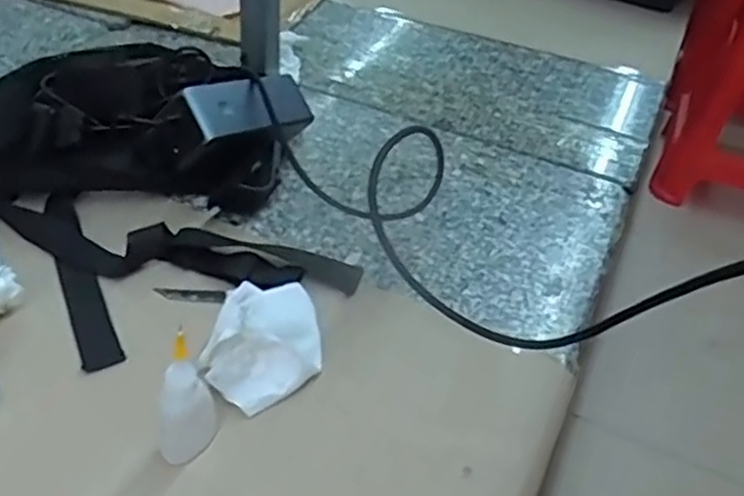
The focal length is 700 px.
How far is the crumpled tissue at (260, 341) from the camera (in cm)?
43.2
